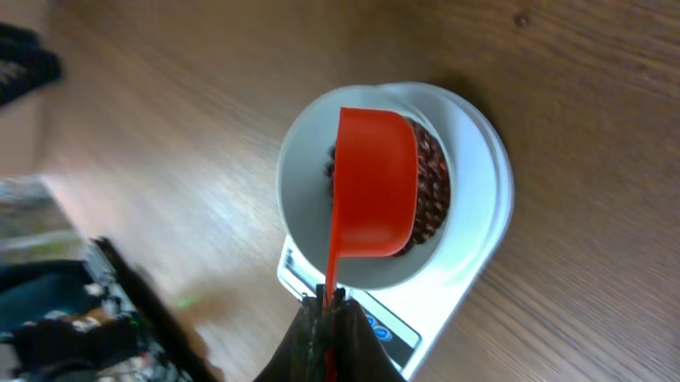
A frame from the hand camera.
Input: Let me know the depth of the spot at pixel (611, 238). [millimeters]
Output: Its depth is about 204 millimeters.
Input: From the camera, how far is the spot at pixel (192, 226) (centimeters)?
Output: Close to 45.1 centimeters.
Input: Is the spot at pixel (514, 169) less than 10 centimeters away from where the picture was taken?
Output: No.
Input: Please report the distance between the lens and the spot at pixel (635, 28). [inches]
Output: 7.5 inches from the camera.
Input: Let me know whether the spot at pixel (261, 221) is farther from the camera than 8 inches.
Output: Yes.
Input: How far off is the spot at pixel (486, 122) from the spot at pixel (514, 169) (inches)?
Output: The distance is about 1.5 inches.
